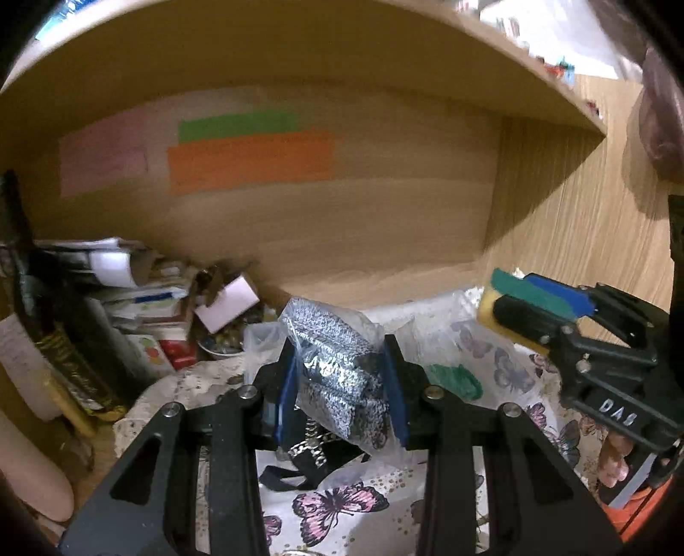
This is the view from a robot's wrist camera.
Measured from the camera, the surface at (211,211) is 28.7 cm away.
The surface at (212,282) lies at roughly 26.0 cm from the camera.
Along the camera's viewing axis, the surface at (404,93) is 28.6 cm out.
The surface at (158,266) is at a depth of 25.5 cm.
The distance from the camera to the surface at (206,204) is 28.0 cm.
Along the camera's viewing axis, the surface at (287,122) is 26.6 cm out.
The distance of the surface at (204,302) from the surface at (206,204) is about 12.0 cm.
